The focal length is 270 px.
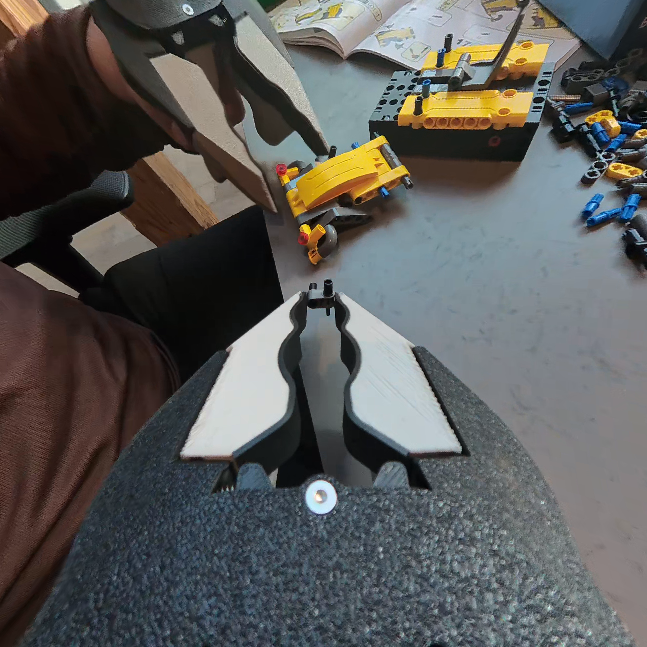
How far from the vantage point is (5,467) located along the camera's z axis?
162 mm

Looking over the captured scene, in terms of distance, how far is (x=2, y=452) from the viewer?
0.162 meters

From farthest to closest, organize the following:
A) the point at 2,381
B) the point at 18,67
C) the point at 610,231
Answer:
the point at 18,67, the point at 2,381, the point at 610,231

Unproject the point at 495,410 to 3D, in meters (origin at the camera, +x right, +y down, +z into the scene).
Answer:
(0.081, 0.041, 0.128)

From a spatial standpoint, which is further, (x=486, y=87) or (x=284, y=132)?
(x=284, y=132)

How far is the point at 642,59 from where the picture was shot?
179mm

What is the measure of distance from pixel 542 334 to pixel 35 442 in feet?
1.002

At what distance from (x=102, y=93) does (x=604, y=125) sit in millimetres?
345

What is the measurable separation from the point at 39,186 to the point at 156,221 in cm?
72.4

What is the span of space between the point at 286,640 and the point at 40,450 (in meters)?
0.229

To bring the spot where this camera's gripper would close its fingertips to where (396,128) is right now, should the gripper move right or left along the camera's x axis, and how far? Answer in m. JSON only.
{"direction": "right", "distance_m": 0.052}

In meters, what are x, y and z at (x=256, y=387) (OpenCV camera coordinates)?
(-0.020, 0.019, 0.080)

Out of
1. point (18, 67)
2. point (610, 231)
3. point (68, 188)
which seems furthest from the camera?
point (68, 188)

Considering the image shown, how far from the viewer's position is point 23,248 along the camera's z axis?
1.076 ft

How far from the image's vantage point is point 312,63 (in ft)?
0.954

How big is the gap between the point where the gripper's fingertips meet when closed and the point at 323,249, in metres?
0.042

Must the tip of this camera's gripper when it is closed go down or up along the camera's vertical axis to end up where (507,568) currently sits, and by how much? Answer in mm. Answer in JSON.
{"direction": "down", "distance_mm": 53}

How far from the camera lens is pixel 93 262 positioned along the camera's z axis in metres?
1.367

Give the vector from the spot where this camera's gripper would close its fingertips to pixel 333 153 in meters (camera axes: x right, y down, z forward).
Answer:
(0.008, -0.111, 0.047)

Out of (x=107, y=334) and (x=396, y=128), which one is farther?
(x=107, y=334)

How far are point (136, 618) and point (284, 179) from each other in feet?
0.707

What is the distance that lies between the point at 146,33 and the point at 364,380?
0.224 m

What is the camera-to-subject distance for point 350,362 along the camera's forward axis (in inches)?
4.16

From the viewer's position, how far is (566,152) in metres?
0.173

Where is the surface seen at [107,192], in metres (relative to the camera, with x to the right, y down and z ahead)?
(-0.258, -0.156, 0.324)

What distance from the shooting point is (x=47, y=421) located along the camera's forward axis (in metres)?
0.182
